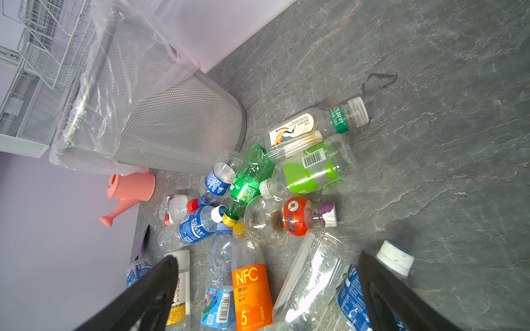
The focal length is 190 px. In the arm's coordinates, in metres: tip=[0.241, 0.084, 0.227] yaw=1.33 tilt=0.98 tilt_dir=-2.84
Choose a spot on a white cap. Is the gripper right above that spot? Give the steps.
White cap: at (392, 256)
Where the gripper would land: (360, 240)
Offset right in the image: about 0.040 m
Offset up in the image: about -0.012 m
Image right, in the arm's axes = (cos(yaw), sin(yaw)) = (cos(1.33), sin(1.33)) = (0.238, 0.971)
Image up, in the arm's axes = (-sin(yaw), cos(yaw)) = (-0.971, 0.238)
Move = offset right * image right + offset up * image up = 0.040 * (0.238, 0.971) + (-0.012) * (-0.971, 0.238) = (0.021, 0.036) m
Goal = tip + move = (0.241, 0.084) + (0.021, 0.036) = (0.262, 0.120) m
Length of the move = sqrt(0.021^2 + 0.036^2) = 0.042 m
Lined up (within 0.02 m)? 0.042 >= 0.02, so no
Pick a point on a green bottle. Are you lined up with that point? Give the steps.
Green bottle: at (256, 169)
Where the gripper would land: (360, 240)
Offset right in the image: about -0.151 m
Offset up in the image: about 0.111 m
Image right, in the arm's axes = (cos(yaw), sin(yaw)) = (cos(1.33), sin(1.33)) = (0.238, 0.971)
Image up, in the arm's axes = (-sin(yaw), cos(yaw)) = (-0.971, 0.238)
Move = offset right * image right + offset up * image up = -0.151 * (0.238, 0.971) + 0.111 * (-0.971, 0.238) = (-0.144, -0.120) m
Goal = tip + move = (0.241, 0.084) + (-0.144, -0.120) = (0.097, -0.036) m
Length of the move = sqrt((-0.144)^2 + (-0.120)^2) = 0.187 m
Lined up (within 0.02 m)? 0.187 >= 0.02, so no
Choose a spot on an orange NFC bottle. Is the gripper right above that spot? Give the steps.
Orange NFC bottle: at (252, 300)
Where the gripper would land: (360, 240)
Offset right in the image: about -0.149 m
Offset up in the image: about -0.081 m
Image right, in the arm's axes = (cos(yaw), sin(yaw)) = (cos(1.33), sin(1.33)) = (0.238, 0.971)
Image up, in the arm's axes = (-sin(yaw), cos(yaw)) = (-0.971, 0.238)
Move = offset right * image right + offset up * image up = -0.149 * (0.238, 0.971) + (-0.081) * (-0.971, 0.238) = (0.043, -0.164) m
Goal = tip + move = (0.241, 0.084) + (0.043, -0.164) = (0.284, -0.080) m
Length of the move = sqrt(0.043^2 + (-0.164)^2) = 0.170 m
Lined up (within 0.02 m)? 0.170 >= 0.02, so no
